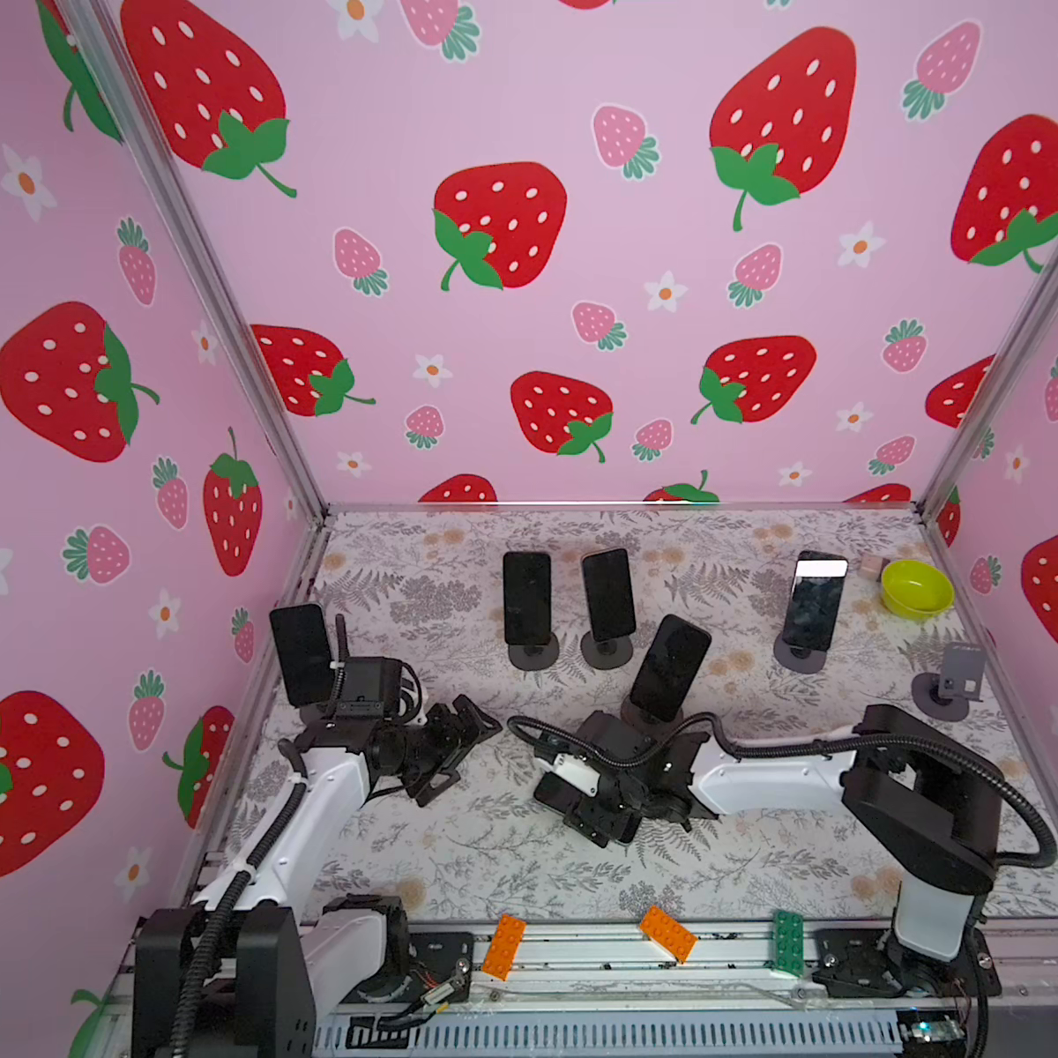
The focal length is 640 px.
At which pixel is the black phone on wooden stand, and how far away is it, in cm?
(664, 677), 101.6 cm
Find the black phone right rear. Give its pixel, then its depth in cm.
(817, 584), 95.9 cm
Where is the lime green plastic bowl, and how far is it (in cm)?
(914, 589), 110.4 cm
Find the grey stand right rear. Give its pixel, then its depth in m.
(801, 660), 1.022 m
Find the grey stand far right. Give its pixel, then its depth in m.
(961, 679), 0.926 m
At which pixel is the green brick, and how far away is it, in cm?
(788, 927), 76.8 cm
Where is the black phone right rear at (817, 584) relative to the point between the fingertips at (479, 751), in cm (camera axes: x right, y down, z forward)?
48.6, -22.0, 10.5
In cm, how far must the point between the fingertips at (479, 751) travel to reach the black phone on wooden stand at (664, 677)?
31.8
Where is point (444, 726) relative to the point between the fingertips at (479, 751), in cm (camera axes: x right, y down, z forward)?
-2.5, -5.5, -8.9
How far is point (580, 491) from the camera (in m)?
1.246
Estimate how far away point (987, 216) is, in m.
0.861
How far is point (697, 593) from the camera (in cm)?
111.2
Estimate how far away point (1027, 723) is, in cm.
100.6
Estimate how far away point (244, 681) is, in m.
1.034
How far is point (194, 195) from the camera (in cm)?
83.6
